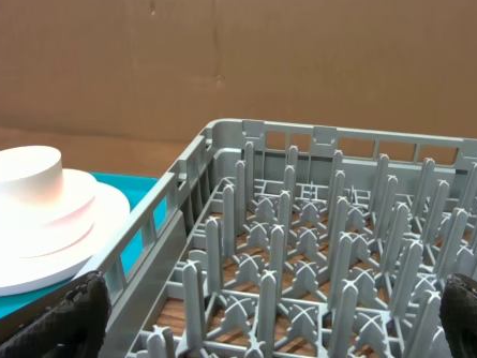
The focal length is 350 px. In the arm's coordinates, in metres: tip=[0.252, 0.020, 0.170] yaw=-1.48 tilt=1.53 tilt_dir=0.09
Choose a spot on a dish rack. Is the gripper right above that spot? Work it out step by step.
Dish rack: pixel (309, 244)
Spot straight below the gripper: below the picture
Gap right in the picture ~ 0.043 m
Gap up in the picture ~ 0.218 m
Picture right, in the arm's axes = (cos(yaw), sin(yaw)) = (cos(-1.48), sin(-1.48)) = (0.091, -0.996)
Picture up, in the arm's axes = (-sin(yaw), cos(yaw)) = (0.996, 0.091)
Move = gap right * picture right + gap up * picture up = 0.043 * (0.091, -0.996) + 0.218 * (0.996, 0.091) = (0.221, -0.023) m
Goal = tip + move = (0.252, 0.020) + (0.221, -0.023) = (0.473, -0.003) m
Length of the move = sqrt(0.221**2 + (-0.023)**2) = 0.222 m
Lined up (within 0.02 m)? 0.222 >= 0.02, so no
